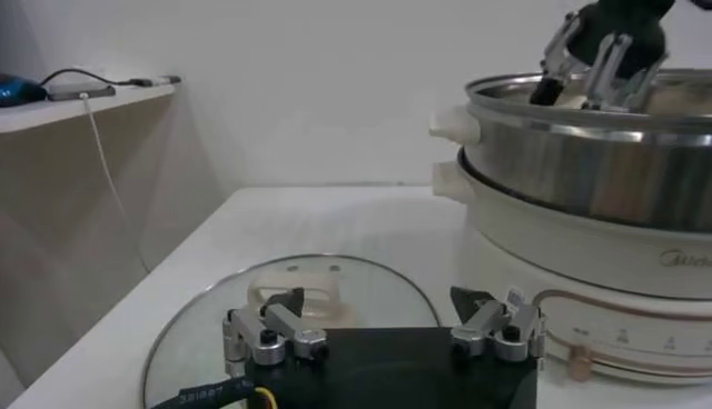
- Report the depth value at the spot at pixel (329, 312).
a: 13.6 inches b: 22.2 inches c: 8.3 inches d: 5.1 inches
- a
- Does the spot at pixel (185, 178) sit beyond the 60 inches mark from the camera?
a: Yes b: No
- b
- Camera distance of the spot at pixel (467, 76)?
a: 11.7 inches b: 24.6 inches c: 17.0 inches
- b
- Could you estimate how much farther the spot at pixel (555, 68) is from the camera than the spot at pixel (601, 356)?
a: 0.6 inches b: 1.8 inches c: 1.0 inches
- b
- the camera and the spot at pixel (15, 121) less than 6.9 inches apart?
a: Yes b: No
- b
